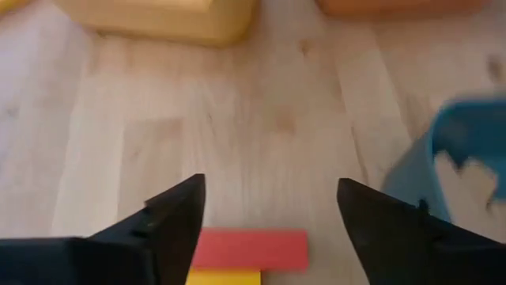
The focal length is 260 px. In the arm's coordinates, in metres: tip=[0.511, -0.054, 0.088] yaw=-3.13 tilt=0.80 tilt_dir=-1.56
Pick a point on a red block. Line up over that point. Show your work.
Red block: pixel (251, 249)
Spot straight below the gripper: (269, 222)
Error right in the picture ≈ -0.012 m
Error up in the picture ≈ -0.019 m
Picture right, in the arm's axes = (cos(yaw), sin(yaw)) = (cos(-3.13), sin(-3.13)) = (-1.000, -0.012)
Picture up, in the arm's axes = (-sin(yaw), cos(yaw)) = (0.012, -1.000)
Move = error right · picture right + error up · picture up = -0.012 · (-1.000, -0.012) + (-0.019) · (0.012, -1.000) = (0.012, 0.019) m
Goal = tip + move = (0.511, -0.054) + (0.012, 0.019) = (0.523, -0.035) m
Length of the move = √(0.012² + 0.019²) = 0.022 m
Lined up before moving (within 0.02 m)? 0.022 ≥ 0.02, so no
